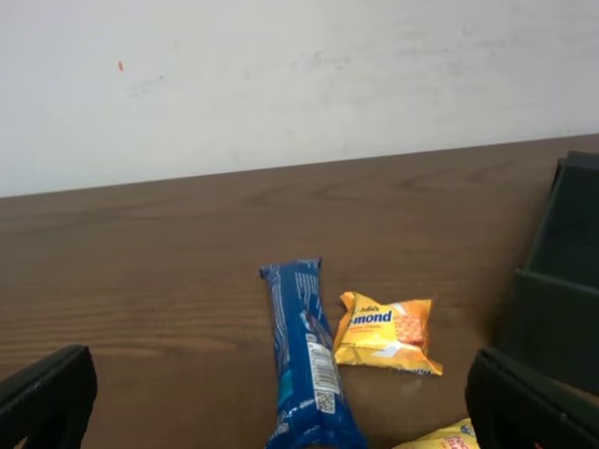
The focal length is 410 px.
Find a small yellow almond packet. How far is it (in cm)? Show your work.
Pixel: (383, 334)
Endpoints: (338, 328), (428, 337)
Size in the image = √((428 - 338)² + (337 - 328)²) = 90 px
True size ≈ 6.1 cm
Depth = focal length · true size / size in the image = 410 · 6.1 / 90 = 27.8 cm
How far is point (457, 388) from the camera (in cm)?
26.7
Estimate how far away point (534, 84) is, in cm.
55.6
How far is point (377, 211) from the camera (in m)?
0.468
